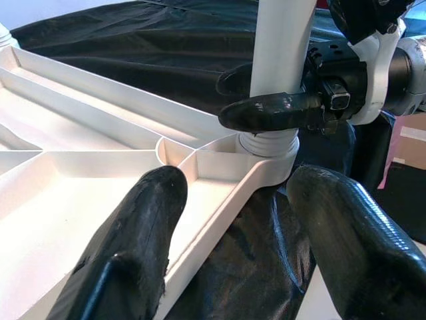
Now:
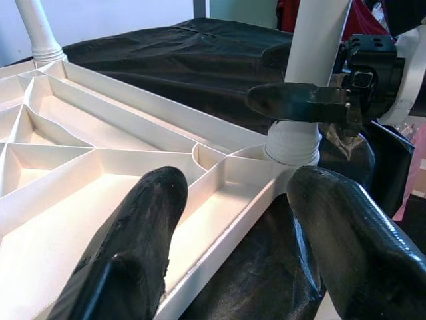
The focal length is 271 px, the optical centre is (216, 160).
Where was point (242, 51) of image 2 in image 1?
[213, 24]
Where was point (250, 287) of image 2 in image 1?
[233, 283]
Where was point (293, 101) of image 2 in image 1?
moved
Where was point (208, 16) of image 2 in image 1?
out of view
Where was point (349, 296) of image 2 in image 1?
on the gripper
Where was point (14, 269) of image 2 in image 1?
out of view
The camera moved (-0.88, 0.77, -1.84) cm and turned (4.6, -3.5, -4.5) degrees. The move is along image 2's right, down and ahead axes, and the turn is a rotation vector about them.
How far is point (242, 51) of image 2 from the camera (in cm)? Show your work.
Match in image 1: (213, 24)
Lens distortion: small
Without the rotation = (213, 24) rotated by (-4.6, 3.5, 4.5) degrees = (239, 51)
Disparity in x = 239 - 242 = -3 px, too small to triangulate
Depth by eye ~ 57.5 cm
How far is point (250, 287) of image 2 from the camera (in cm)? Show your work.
Match in image 1: (233, 283)
Lens distortion: small
Without the rotation = (233, 283) rotated by (-4.6, 3.5, 4.5) degrees = (240, 313)
Disparity in y = 313 - 287 = 26 px
Pixels from centre = 313 - 160 = 153 px
Depth = (focal length * move down - pixels from centre * move ahead) / disparity = (271 * 0.77 - 153 * (-1.84)) / 26 = (208.67 - (-281.52)) / 26 = 490.19 / 26 = 18.9 cm
